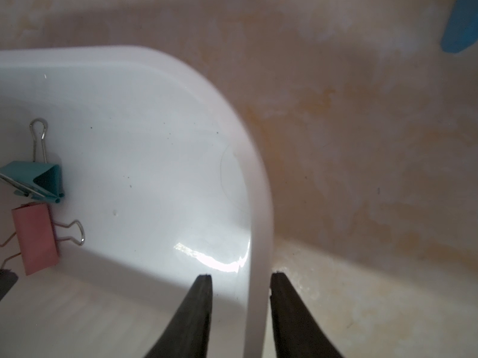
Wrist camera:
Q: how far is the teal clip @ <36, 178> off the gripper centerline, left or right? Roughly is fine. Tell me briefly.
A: Close to 16 cm to the left.
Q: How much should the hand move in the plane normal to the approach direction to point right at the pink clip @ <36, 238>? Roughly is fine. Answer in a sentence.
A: Go 17 cm to the left and 3 cm down.
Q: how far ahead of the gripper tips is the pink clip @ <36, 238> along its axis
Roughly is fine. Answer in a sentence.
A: That'd be 7 cm.
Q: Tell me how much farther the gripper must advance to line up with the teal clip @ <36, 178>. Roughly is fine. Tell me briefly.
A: Approximately 8 cm.
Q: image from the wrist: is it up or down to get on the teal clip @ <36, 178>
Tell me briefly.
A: In the picture, up.
